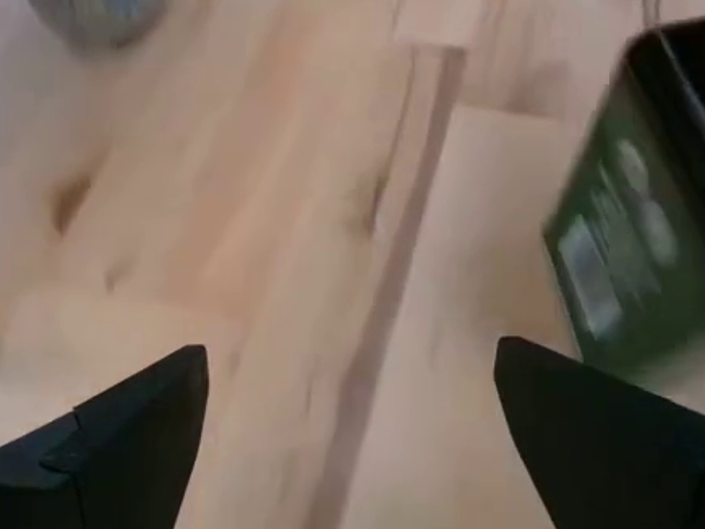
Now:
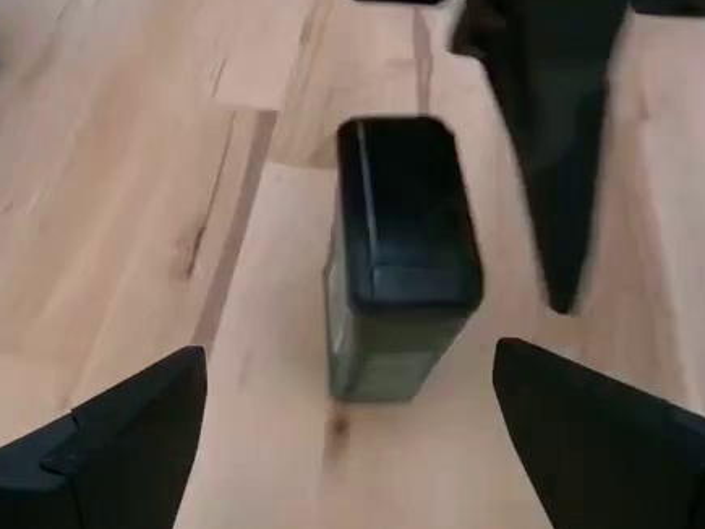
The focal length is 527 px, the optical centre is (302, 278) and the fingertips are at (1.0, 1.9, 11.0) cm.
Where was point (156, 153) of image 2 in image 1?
[329, 96]
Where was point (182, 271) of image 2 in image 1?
[361, 227]
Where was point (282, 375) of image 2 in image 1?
[476, 349]
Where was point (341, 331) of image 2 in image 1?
[610, 303]
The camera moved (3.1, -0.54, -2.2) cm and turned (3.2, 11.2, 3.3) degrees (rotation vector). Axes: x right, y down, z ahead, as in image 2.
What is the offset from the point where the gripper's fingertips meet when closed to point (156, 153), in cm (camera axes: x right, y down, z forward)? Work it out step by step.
Same point in image 1: (329, 96)
Lens distortion: small
Corrected for the turn = (329, 96) rotated by (-3.2, -11.2, -3.3) degrees = (216, 128)
Disparity in x = 216 - 156 = 60 px
Pixels from centre = 216 - 302 = -86 px
Depth = (focal length * move right - pixels from centre * move ahead) / disparity = (527 * 3.1 - (-86) * (-2.2)) / 60 = (1633.7 - 189.2) / 60 = 1444.5 / 60 = 24.1 cm
Right of the camera = (x - centre x) * depth / focal length = (156 - 302) * 24.1 / 527 = -6.7 cm
Down from the camera = (y - centre y) * depth / focal length = (153 - 278) * 24.1 / 527 = -5.7 cm
Offset = (right, down, depth) - fingertips = (-6.7, -5.7, 24.1) - (1.0, 1.9, 11.0) = (-7.7, -7.6, 13.1) cm
Between the fingers? no
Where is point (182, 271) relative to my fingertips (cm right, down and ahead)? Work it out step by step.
Same point in image 1: (361, 227)
Lens distortion: small
Corrected for the turn = (361, 227) rotated by (-3.2, -11.2, -3.3) degrees = (255, 256)
Disparity in x = 255 - 182 = 73 px
Pixels from centre = 255 - 302 = -47 px
Depth = (focal length * move right - pixels from centre * move ahead) / disparity = (527 * 3.1 - (-47) * (-2.2)) / 73 = (1633.7 - 103.4) / 73 = 1530.3 / 73 = 21.0 cm
Right of the camera = (x - centre x) * depth / focal length = (182 - 302) * 21.0 / 527 = -4.8 cm
Down from the camera = (y - centre y) * depth / focal length = (271 - 278) * 21.0 / 527 = -0.3 cm
Offset = (right, down, depth) - fingertips = (-4.8, -0.3, 21.0) - (1.0, 1.9, 11.0) = (-5.8, -2.2, 10.0) cm
Between the fingers? no
